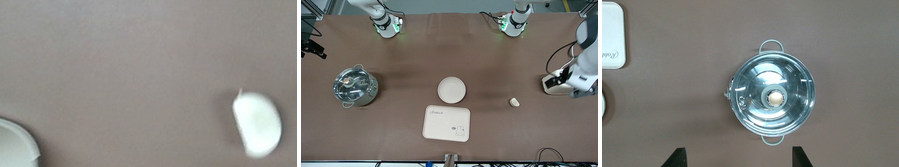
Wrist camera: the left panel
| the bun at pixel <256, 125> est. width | 4.8 centimetres |
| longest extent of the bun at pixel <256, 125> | 7.2 centimetres |
